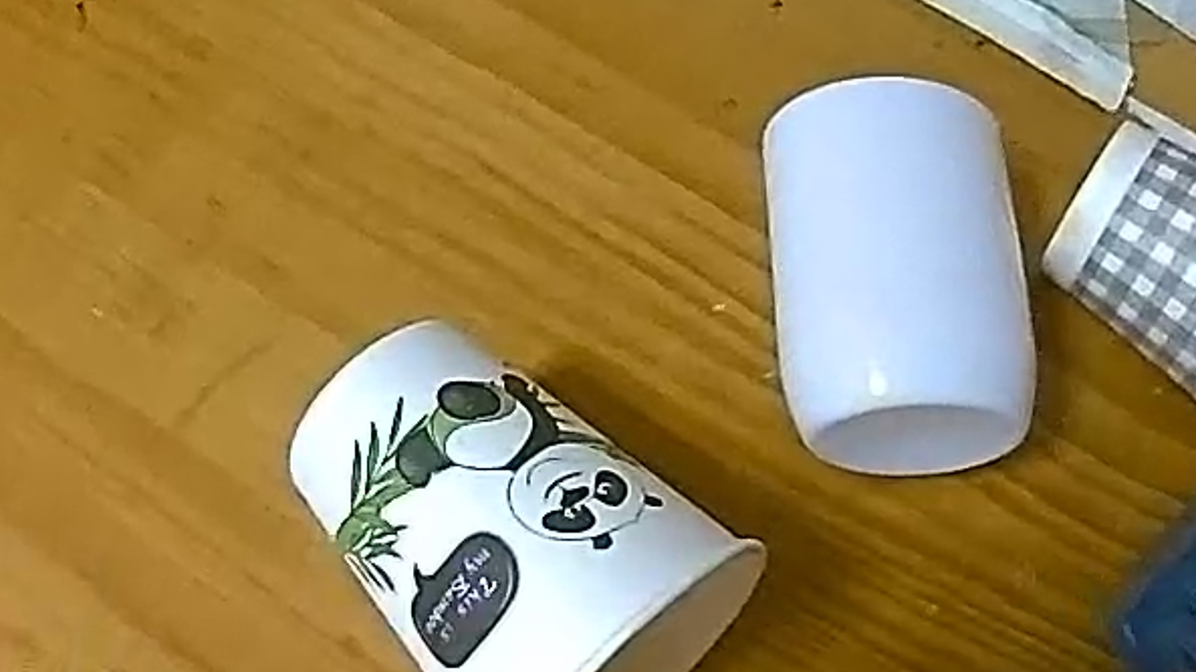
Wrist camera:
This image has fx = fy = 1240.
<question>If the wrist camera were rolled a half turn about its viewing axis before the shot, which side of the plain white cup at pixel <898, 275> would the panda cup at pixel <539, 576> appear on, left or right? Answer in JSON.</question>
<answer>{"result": "right"}</answer>
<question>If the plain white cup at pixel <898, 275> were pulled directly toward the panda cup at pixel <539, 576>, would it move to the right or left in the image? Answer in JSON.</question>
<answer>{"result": "left"}</answer>
